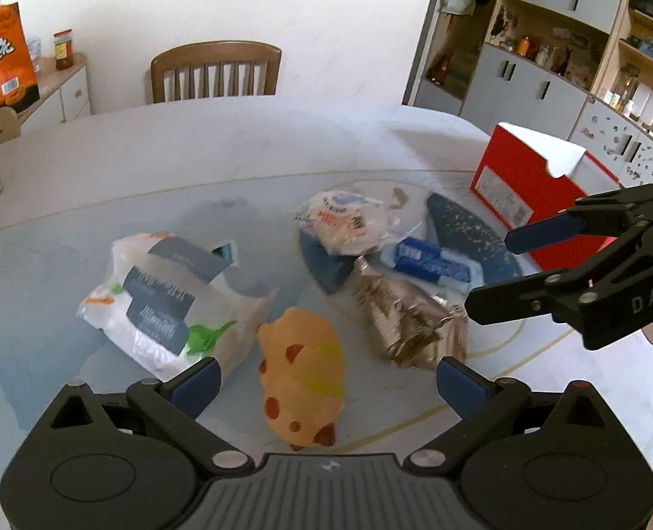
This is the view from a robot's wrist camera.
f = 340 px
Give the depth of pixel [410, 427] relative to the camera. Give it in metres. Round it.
0.20 metres
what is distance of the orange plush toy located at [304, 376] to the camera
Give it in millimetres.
168 millimetres
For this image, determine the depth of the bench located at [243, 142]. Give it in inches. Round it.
17 inches
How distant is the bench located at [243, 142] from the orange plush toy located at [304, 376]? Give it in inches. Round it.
14 inches
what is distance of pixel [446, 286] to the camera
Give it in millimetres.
292 millimetres
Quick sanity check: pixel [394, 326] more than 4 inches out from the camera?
yes
